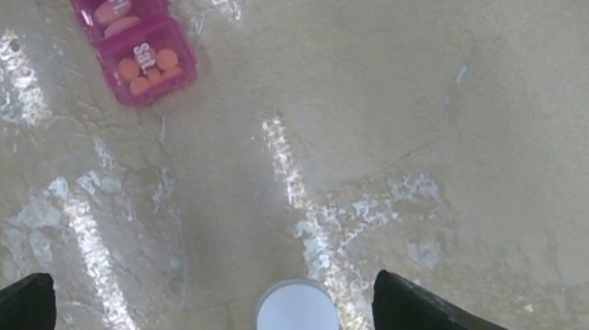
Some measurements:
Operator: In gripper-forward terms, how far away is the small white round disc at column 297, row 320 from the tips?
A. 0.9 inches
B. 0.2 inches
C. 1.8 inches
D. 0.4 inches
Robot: C
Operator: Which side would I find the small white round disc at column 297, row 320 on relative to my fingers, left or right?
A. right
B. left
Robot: A
